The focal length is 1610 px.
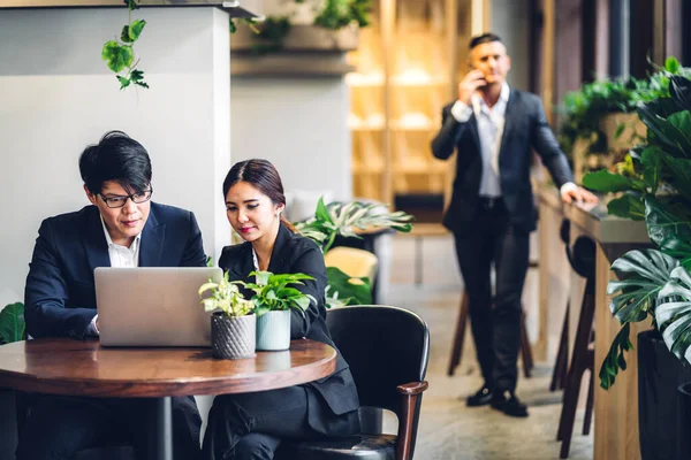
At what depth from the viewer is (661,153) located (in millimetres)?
5329

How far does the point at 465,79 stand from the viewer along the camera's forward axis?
311 inches

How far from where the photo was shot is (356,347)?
503 cm

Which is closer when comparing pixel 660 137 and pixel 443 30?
pixel 660 137

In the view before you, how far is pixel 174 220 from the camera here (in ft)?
16.6

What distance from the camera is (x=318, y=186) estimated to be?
41.1 feet

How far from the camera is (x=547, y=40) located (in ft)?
59.0

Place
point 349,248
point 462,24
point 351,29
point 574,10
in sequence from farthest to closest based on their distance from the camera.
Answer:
point 462,24 → point 574,10 → point 351,29 → point 349,248

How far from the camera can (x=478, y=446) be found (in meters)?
7.26

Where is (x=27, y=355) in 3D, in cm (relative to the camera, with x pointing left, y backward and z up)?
(83, -421, -33)

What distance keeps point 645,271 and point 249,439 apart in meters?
1.43

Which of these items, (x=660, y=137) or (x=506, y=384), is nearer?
(x=660, y=137)

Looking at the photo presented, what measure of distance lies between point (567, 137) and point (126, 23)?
607cm

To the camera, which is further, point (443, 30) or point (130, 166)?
point (443, 30)

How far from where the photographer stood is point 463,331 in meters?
9.53

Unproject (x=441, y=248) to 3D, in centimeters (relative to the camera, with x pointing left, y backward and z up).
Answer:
(-124, -2071, -24)

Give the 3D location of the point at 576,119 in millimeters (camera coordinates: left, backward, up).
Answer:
(-1547, -10772, 745)

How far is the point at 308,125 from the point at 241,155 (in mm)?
566

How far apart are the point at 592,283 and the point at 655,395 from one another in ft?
6.49

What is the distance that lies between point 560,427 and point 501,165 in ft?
4.57

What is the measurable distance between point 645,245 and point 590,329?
33.6 inches

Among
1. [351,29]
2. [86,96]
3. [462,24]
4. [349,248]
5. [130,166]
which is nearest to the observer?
[130,166]

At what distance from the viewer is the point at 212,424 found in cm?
444
